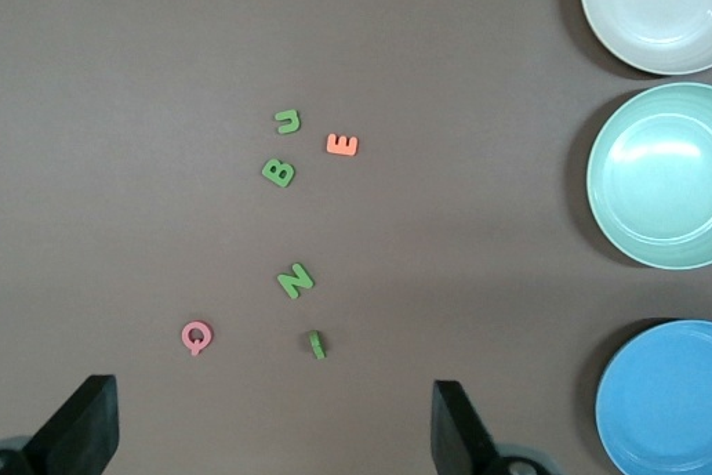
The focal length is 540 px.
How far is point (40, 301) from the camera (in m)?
0.607
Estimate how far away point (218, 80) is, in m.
0.589
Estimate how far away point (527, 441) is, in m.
0.607
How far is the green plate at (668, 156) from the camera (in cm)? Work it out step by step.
True span: about 19.4 cm
Edges: (666, 86), (666, 268)
Apparent span = 268 - 86 = 182 px
Depth = focal length * true span / apparent span = 540 * 19.4 / 182 = 57.6 cm
